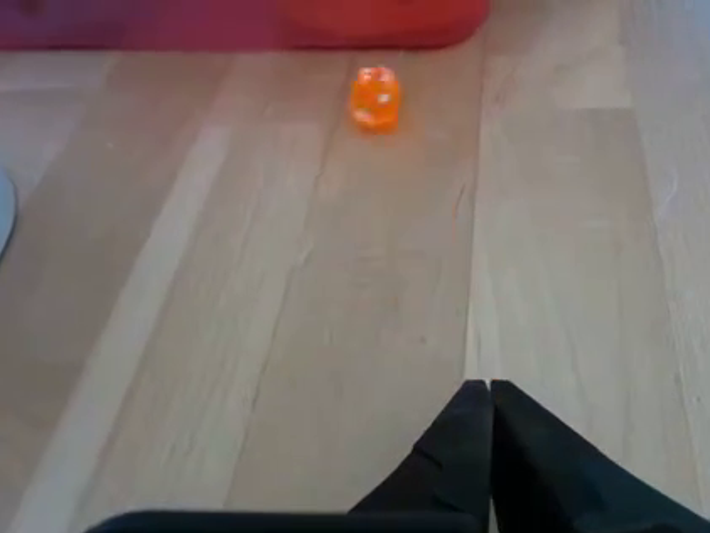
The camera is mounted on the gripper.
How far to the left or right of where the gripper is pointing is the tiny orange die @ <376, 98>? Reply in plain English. The left-right offset of the tiny orange die @ <376, 98> with respect to the end effector is 28 mm to the left.
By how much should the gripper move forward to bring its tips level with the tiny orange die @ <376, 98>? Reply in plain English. The axial distance from the jaws to the tiny orange die @ <376, 98> is 92 mm.
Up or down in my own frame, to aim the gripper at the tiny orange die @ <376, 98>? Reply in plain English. To aim directly at the tiny orange die @ <376, 98>, the end effector must shift, in its own frame, up.
